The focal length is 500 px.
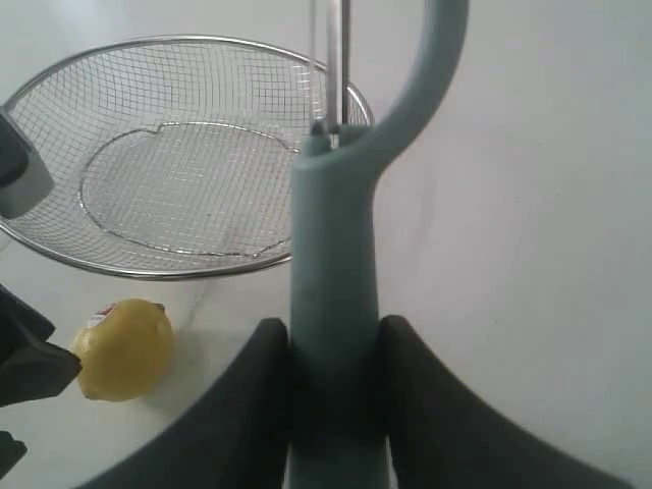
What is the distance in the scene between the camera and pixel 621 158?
1.276 ft

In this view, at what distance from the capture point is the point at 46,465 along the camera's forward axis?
0.323 m

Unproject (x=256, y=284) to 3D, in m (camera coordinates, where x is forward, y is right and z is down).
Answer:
(0.373, -0.051, 0.044)

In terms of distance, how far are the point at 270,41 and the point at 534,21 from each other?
25.2cm

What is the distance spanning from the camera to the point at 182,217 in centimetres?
41.3

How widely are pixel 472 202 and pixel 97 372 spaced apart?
283 millimetres

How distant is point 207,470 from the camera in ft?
0.208

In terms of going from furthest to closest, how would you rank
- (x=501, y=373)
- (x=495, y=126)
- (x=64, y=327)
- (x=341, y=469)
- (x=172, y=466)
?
(x=495, y=126), (x=64, y=327), (x=501, y=373), (x=341, y=469), (x=172, y=466)

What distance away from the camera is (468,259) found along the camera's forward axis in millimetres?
363

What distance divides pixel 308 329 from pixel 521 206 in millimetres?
318

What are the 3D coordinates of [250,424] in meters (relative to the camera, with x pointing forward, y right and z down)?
(0.076, -0.011, 0.030)

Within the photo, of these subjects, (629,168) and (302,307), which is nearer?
(302,307)

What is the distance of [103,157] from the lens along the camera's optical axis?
0.459m

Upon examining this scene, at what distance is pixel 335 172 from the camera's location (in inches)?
4.01

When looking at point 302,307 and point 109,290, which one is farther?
point 109,290

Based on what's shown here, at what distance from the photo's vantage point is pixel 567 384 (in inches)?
12.26

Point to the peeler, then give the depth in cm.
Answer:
(335,246), 10.2 cm

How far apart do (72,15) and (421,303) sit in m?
0.507
